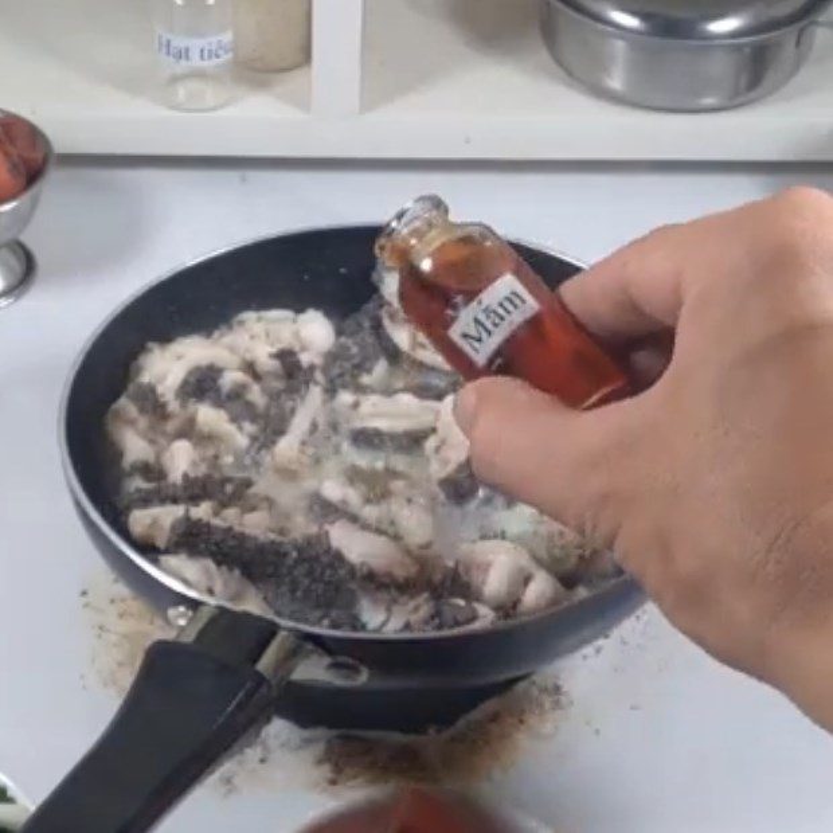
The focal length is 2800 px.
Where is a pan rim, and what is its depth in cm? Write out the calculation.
Location: (219, 602)
Edges: (70, 364), (638, 590)
Span in the image = √((638 - 70)² + (590 - 364)²) = 611 px
Actual span ≈ 14.2 cm
Distance = focal length × actual span / span in the image = 2800 × 14.2 / 611 = 65.1 cm
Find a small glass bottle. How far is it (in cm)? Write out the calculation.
Location: (492, 307)
Edges: (387, 226), (610, 401)
Span in the image = √((610 - 387)² + (401 - 226)²) = 283 px
Actual span ≈ 6.6 cm
Distance = focal length × actual span / span in the image = 2800 × 6.6 / 283 = 65.3 cm
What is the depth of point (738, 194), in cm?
87.5
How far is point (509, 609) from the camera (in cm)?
67.1
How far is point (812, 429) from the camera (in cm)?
54.9
